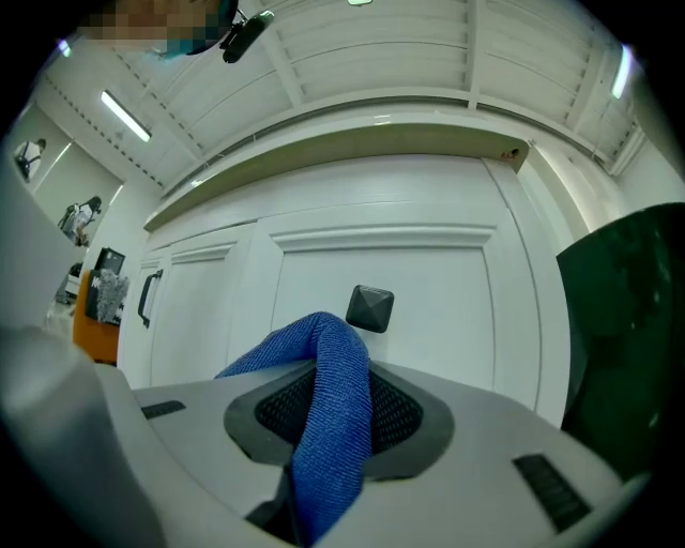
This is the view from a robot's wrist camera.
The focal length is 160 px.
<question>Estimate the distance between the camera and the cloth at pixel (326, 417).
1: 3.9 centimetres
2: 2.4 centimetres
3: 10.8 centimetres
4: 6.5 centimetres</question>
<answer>4</answer>
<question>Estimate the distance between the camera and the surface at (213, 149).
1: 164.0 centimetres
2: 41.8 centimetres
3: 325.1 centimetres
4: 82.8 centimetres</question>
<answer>1</answer>
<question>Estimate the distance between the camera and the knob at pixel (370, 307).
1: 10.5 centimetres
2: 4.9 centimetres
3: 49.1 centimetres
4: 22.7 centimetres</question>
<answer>1</answer>
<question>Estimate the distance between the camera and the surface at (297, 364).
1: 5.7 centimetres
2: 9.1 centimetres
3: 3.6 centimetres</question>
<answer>2</answer>
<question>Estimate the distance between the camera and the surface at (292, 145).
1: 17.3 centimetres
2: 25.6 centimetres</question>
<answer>1</answer>
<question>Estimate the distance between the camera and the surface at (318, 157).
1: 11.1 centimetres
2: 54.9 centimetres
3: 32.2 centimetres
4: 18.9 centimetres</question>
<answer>4</answer>
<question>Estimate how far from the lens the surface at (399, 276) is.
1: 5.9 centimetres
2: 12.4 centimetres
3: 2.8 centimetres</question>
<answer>2</answer>
